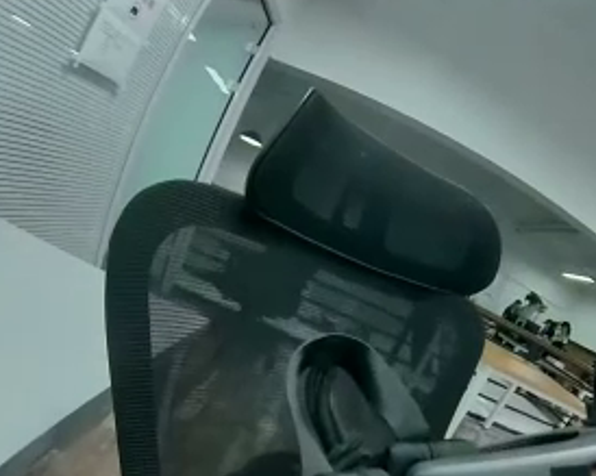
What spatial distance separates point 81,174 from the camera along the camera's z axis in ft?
4.916

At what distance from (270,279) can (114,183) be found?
5.825 feet

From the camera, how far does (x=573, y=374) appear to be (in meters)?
2.729

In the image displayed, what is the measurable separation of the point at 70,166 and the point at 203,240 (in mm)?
1482

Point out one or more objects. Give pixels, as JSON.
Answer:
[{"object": "strap", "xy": [342, 422]}]

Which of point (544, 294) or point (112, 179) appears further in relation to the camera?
point (544, 294)

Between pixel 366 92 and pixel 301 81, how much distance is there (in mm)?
641

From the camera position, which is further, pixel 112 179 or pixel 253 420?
pixel 112 179

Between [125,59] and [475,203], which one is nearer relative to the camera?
[475,203]

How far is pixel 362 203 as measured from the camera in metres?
0.369

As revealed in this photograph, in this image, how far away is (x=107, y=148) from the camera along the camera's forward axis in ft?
5.289

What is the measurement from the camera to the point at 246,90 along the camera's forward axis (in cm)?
275.7

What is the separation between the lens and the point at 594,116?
220.9 centimetres

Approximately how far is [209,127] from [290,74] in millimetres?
914

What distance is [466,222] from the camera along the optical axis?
0.411 meters

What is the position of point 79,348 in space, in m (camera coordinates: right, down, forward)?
(-0.289, 0.128, 0.379)

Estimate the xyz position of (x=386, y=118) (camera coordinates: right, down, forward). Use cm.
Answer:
(87.3, -126.8, 335.9)

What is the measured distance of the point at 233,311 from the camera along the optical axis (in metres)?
0.321
